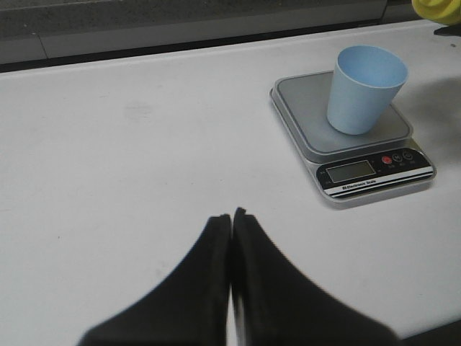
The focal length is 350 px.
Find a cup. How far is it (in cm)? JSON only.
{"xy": [364, 90], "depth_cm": 36.6}
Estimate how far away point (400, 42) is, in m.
0.638
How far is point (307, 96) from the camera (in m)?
0.475
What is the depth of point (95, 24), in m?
0.527
